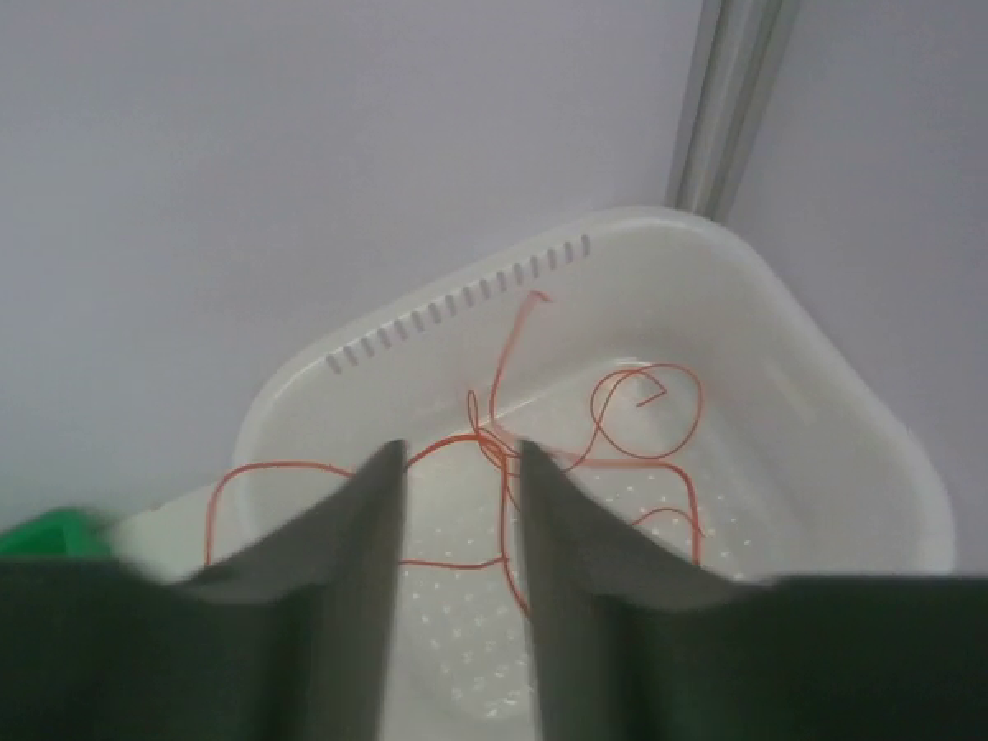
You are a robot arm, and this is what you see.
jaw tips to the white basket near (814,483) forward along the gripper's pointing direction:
129 millimetres
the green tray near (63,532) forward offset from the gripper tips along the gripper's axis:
136 millimetres
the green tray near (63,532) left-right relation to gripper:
Left
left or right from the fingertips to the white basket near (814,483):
Right
